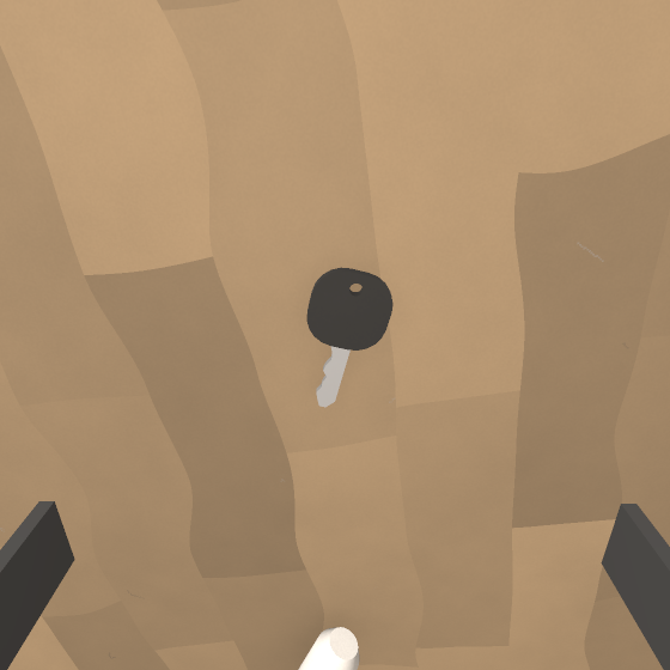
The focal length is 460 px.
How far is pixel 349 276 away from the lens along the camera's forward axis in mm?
137

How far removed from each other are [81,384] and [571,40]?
175mm

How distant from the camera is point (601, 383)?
0.514ft

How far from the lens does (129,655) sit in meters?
0.224

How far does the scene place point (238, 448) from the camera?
6.65 inches

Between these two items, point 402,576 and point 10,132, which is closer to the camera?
point 10,132

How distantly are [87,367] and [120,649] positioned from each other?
0.513ft

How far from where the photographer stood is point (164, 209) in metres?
0.132

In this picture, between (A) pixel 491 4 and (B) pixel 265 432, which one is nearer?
(A) pixel 491 4

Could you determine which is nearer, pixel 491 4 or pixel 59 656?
pixel 491 4

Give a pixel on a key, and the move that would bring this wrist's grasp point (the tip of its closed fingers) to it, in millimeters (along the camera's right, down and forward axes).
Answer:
[346,321], offset (4, -44, 50)

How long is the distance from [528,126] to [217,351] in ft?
0.368

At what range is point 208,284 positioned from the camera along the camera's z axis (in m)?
0.142

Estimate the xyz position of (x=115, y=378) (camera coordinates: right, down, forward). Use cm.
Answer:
(-7.4, 1.5, 15.6)

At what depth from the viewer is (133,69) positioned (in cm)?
11.7

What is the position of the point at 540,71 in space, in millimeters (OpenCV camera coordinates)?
(52, -67, 117)

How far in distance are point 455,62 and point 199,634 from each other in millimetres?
250

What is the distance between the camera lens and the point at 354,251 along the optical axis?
13.7cm
